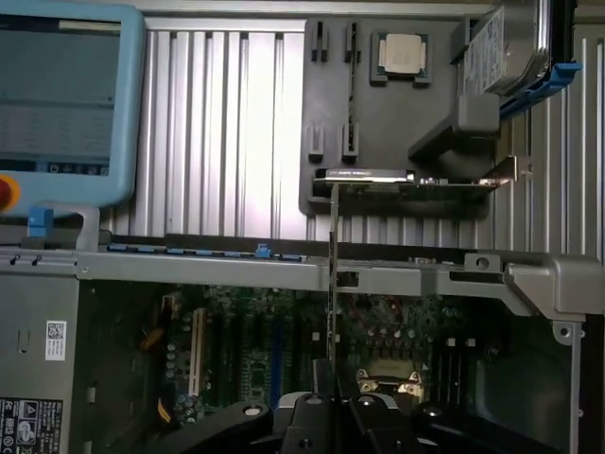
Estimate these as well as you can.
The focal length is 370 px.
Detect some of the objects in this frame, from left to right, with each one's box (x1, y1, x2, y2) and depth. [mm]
1. green motherboard: [158, 287, 476, 426]; 386 mm
2. silver hard drive: [464, 0, 552, 100]; 300 mm

